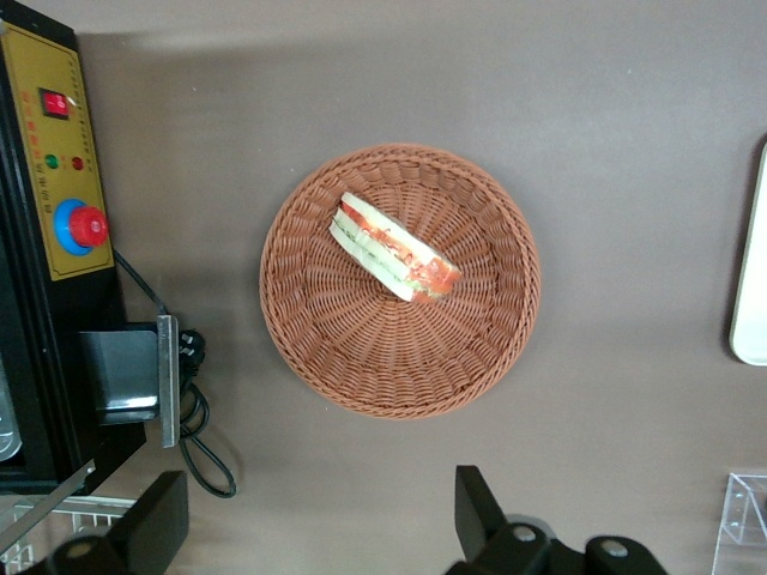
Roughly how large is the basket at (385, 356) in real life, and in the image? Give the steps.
Real size ≈ 29.0 cm
Opposite edges: (260, 281), (539, 281)
Size in the image = 539 − 260 = 279 px
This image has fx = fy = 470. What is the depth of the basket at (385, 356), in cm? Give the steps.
Distance from the camera = focal length × real size / size in the image = 470 × 29.0 / 279 = 48.9 cm
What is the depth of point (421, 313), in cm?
52.7
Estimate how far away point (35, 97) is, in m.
0.434
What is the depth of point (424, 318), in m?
0.528
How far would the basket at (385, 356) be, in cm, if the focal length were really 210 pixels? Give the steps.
Distance from the camera = focal length × real size / size in the image = 210 × 29.0 / 279 = 21.8 cm
